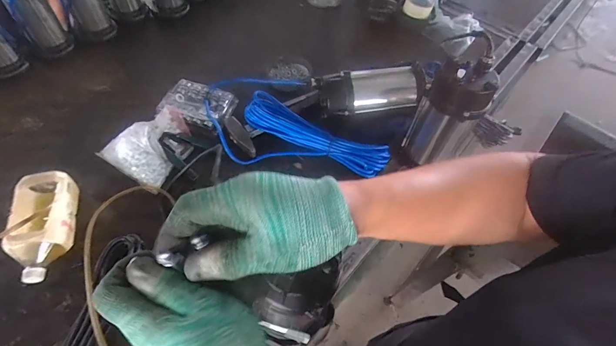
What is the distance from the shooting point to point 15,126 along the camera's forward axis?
0.797 metres

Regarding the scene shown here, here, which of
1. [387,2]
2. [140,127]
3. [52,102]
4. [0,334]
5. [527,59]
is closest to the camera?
[0,334]

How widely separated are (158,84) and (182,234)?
2.574ft

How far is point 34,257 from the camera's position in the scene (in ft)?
1.950

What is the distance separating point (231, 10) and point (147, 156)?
0.825 meters

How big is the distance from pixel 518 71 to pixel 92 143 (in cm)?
132.2

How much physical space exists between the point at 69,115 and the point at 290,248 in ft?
2.879

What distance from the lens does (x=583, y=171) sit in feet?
0.966

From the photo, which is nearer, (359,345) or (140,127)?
(140,127)

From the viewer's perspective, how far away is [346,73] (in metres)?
0.800

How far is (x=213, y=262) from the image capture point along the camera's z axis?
23.0 cm

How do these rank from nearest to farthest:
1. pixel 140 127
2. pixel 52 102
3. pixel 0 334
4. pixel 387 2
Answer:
pixel 0 334 < pixel 140 127 < pixel 52 102 < pixel 387 2

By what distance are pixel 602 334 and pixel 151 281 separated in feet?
0.930

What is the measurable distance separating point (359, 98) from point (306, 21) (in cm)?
58.8

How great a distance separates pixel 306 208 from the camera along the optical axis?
23.1 cm

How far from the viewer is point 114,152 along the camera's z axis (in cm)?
73.4

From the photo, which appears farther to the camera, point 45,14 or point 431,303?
point 431,303

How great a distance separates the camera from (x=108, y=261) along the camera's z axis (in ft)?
1.921

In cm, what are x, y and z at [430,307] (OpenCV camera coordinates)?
(50.2, 54.8, 133.4)

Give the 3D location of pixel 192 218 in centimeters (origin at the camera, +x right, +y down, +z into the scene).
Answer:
(-8.4, 3.3, 23.6)

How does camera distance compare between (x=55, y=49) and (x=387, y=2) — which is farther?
(x=387, y=2)

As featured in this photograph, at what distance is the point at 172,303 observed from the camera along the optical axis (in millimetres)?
227

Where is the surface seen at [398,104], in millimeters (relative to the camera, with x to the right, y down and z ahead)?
(229, -174, 825)
